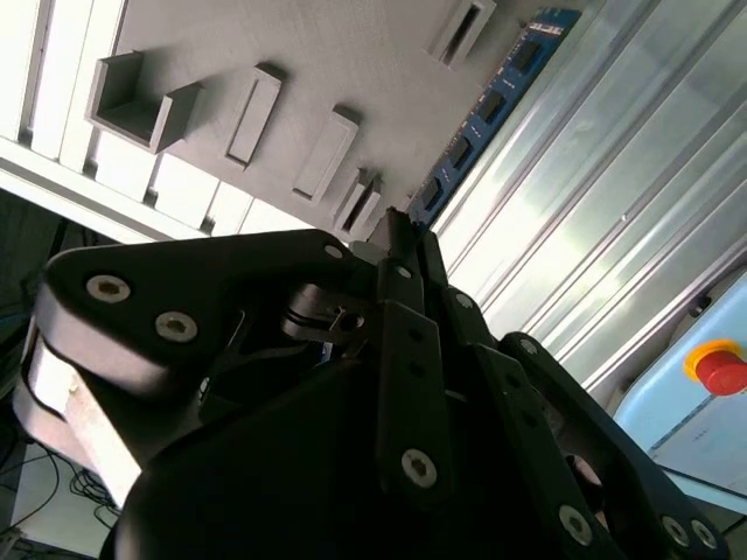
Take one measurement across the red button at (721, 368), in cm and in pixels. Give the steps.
Actual size: about 2.8 cm
Opposite edges: (721, 351), (721, 394)
Size in pixels = 394 - 351 = 43 px
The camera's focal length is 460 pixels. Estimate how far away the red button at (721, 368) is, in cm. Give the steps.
Depth = focal length * actual size / size in pixels = 460 * 2.8 / 43 = 30.0 cm
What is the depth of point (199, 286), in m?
0.081
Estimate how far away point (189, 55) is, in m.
0.252
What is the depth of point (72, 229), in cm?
111.4
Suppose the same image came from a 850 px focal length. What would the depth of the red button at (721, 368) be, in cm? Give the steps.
Depth = focal length * actual size / size in pixels = 850 * 2.8 / 43 = 55.3 cm
